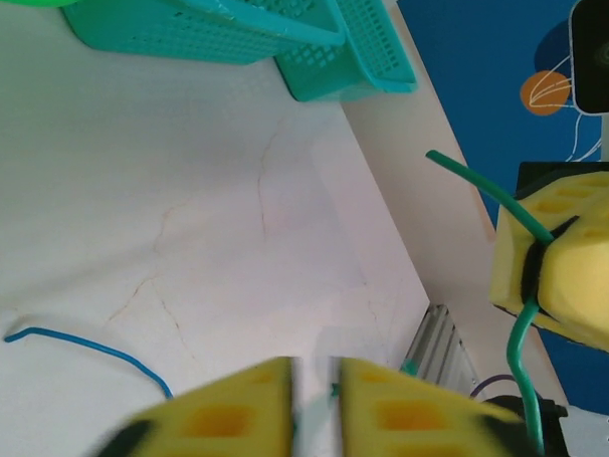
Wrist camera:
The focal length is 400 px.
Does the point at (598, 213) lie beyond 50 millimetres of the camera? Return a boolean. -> true
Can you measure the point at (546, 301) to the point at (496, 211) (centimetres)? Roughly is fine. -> 59
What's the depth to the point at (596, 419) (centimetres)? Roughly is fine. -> 35
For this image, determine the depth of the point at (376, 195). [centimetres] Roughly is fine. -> 60
